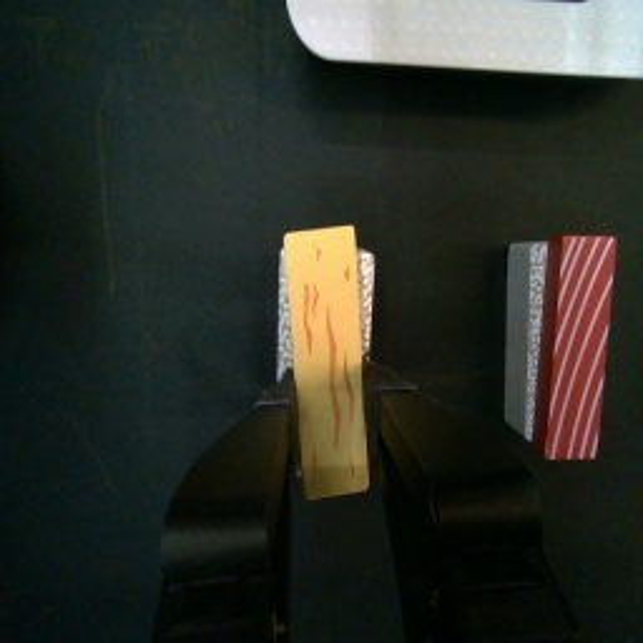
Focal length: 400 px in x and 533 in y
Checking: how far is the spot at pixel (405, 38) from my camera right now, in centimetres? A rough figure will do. 15 cm
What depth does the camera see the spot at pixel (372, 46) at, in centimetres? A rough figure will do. 15 cm
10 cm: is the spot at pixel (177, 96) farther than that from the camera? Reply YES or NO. YES
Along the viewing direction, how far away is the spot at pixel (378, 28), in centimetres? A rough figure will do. 15 cm
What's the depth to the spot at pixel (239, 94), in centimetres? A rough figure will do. 16 cm
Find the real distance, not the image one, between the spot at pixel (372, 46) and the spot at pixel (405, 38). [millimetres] 13 mm
